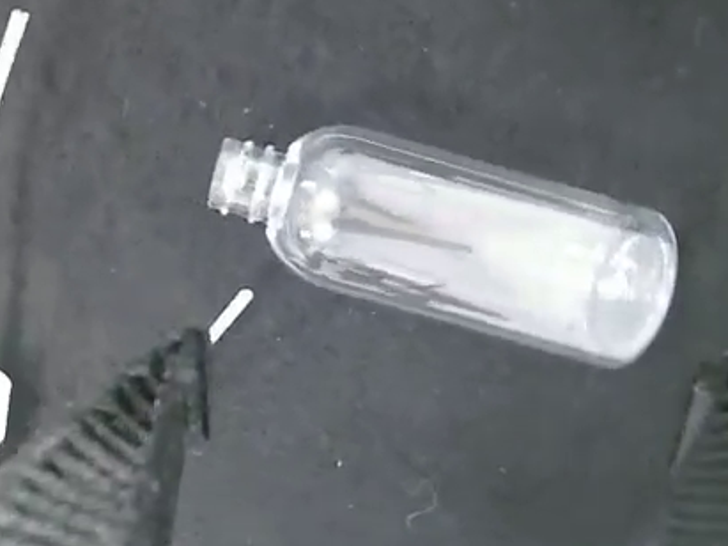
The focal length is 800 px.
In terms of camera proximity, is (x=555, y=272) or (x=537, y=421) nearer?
(x=555, y=272)

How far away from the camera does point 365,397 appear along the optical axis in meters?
0.24

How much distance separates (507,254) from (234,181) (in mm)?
69

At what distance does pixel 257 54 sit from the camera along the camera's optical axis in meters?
0.21

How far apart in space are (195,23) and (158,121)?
0.03 meters

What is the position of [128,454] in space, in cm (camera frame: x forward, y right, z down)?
(10.0, -3.0, 2.3)

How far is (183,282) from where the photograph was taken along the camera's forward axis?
0.734 ft

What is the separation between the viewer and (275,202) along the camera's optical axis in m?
0.19

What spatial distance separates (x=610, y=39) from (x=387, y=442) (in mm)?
128

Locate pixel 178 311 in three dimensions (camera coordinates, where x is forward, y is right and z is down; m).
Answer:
(0.226, -0.053, 0.011)

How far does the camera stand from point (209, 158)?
213mm

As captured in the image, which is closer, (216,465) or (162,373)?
(162,373)

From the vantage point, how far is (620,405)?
9.69 inches

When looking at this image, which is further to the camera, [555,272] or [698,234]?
[698,234]

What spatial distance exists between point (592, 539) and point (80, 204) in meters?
0.18

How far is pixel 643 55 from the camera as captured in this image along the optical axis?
0.21 metres

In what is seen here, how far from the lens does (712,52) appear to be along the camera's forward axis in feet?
0.71

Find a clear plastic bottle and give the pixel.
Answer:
(464, 247)
